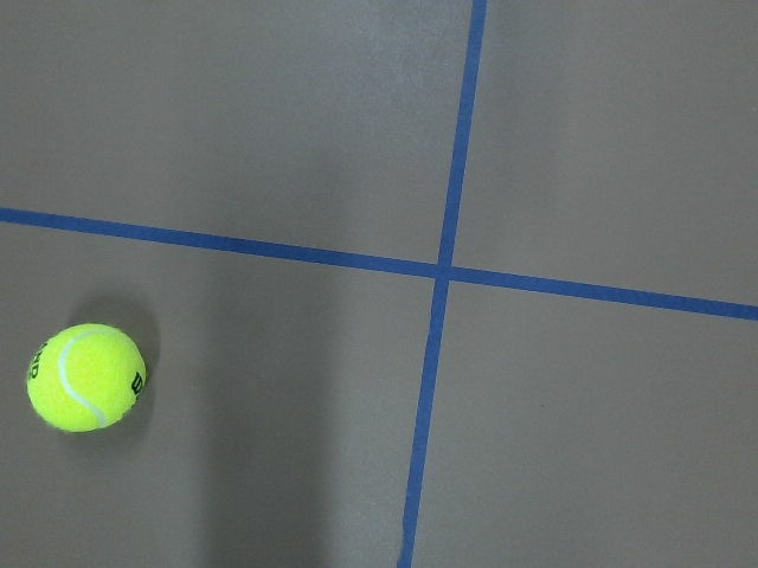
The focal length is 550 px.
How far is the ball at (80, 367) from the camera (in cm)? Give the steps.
Real size ≈ 6.5 cm
Endpoints: (62, 331), (109, 425)
Apparent size = sqrt((109 - 62)^2 + (425 - 331)^2) = 105 px
Distance from the camera = focal length * real size / apparent size = 550 * 6.5 / 105 = 34.0 cm
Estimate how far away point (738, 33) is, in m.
0.388
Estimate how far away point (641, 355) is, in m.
0.386
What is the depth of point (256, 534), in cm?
38.7
